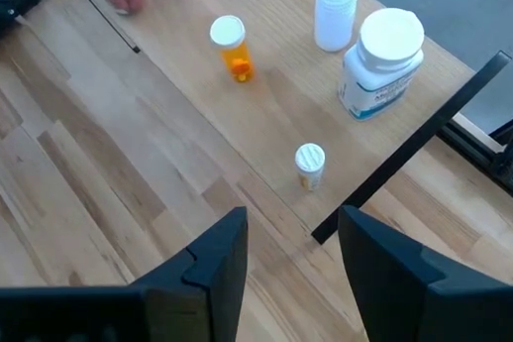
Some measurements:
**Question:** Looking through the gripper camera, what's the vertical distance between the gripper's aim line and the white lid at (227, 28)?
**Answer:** 6.7 centimeters up

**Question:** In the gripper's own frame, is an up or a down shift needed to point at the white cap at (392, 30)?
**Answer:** up

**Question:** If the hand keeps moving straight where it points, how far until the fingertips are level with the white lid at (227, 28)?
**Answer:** approximately 16.9 centimeters

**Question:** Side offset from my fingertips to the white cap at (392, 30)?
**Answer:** 6.8 centimeters right

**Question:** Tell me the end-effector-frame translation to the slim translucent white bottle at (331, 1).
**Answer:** 3.7 centimeters right / 8.6 centimeters up / 17.5 centimeters forward

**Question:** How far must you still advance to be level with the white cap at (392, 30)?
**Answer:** approximately 12.3 centimeters

